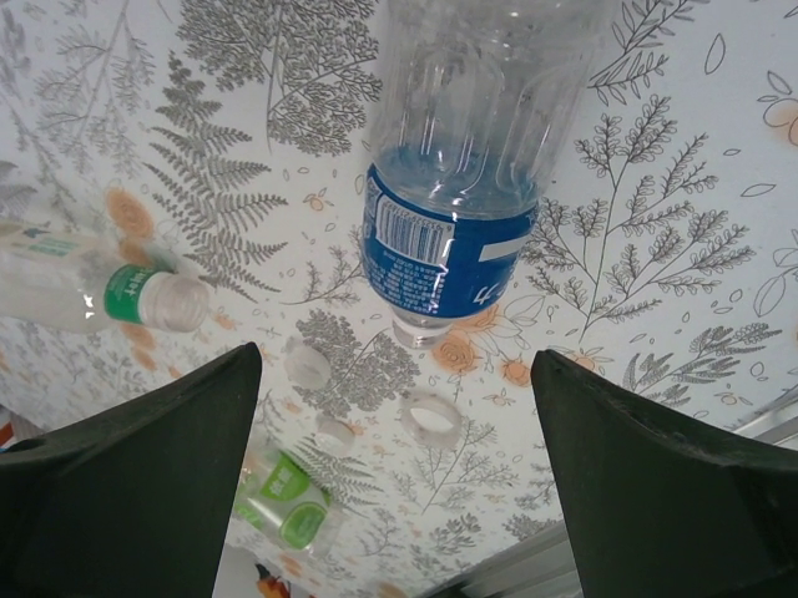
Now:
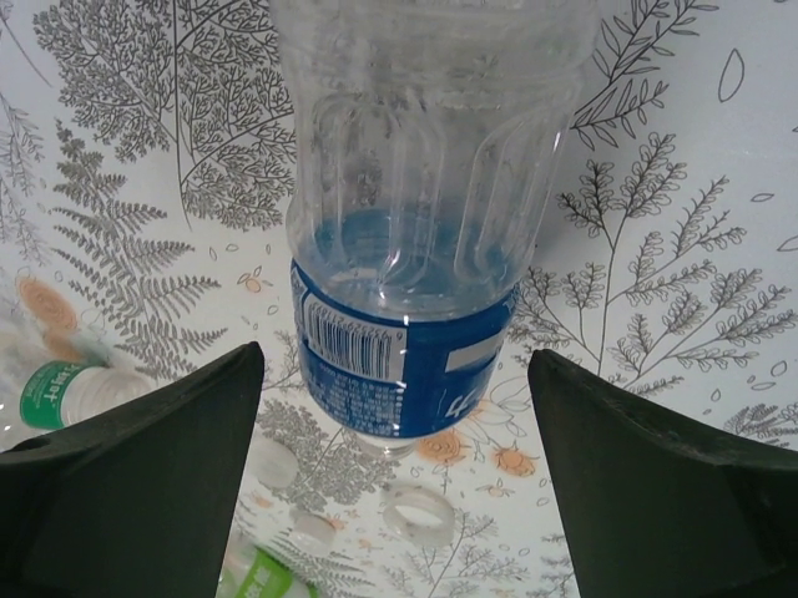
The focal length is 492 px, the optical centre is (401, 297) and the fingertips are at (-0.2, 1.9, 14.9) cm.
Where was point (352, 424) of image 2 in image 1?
[401, 302]
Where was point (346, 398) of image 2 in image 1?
[400, 279]
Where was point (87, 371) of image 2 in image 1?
[158, 275]
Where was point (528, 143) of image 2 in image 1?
[555, 91]
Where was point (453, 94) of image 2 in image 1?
[507, 49]
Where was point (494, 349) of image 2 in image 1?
[516, 253]
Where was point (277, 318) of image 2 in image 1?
[333, 234]
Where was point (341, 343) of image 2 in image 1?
[404, 233]
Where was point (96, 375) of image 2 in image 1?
[165, 279]
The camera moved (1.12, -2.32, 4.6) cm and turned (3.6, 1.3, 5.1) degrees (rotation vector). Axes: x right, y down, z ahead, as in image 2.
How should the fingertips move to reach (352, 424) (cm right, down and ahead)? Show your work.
Same point in image 1: (401, 302)
Lens distortion: small
With the camera's turn undone = (401, 302) rotated by (-3.6, -1.3, -5.1) degrees = (392, 333)
Shift in y = 333 − 424 = -91 px
Pixels from centre = 333 − 297 = 36 px
Depth = (focal length × move down − pixels from centre × move ahead) / shift = (492 × (-2.32) − 36 × 4.6) / (-91) = (-1141.44 − 165.6) / (-91) = -1307.04 / (-91) = 14.4 cm
Right of the camera = (x − centre x) × depth / focal length = (352 − 401) × 14.4 / 492 = -1.4 cm
Down from the camera = (y − centre y) × depth / focal length = (424 − 297) × 14.4 / 492 = 3.7 cm
From the fingertips = (right, down, depth) − fingertips = (-1.4, 3.7, 14.4) − (-0.2, 1.9, 14.9) = (-1.2, 1.8, -0.5) cm
If I closed now, would that point be between the fingertips? yes
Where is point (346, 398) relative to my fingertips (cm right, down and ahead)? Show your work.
Same point in image 1: (400, 279)
Lens distortion: small
With the camera's turn undone = (400, 279) rotated by (-3.6, -1.3, -5.1) degrees = (389, 311)
Shift in y = 311 − 398 = -87 px
Pixels from centre = 311 − 297 = 14 px
Depth = (focal length × move down − pixels from centre × move ahead) / shift = (492 × (-2.32) − 14 × 4.6) / (-87) = (-1141.44 − 64.4) / (-87) = -1205.84 / (-87) = 13.9 cm
Right of the camera = (x − centre x) × depth / focal length = (346 − 401) × 13.9 / 492 = -1.6 cm
Down from the camera = (y − centre y) × depth / focal length = (398 − 297) × 13.9 / 492 = 2.9 cm
From the fingertips = (right, down, depth) − fingertips = (-1.6, 2.9, 13.9) − (-0.2, 1.9, 14.9) = (-1.4, 1.0, -1.0) cm
If I closed now, would that point be between the fingertips? yes
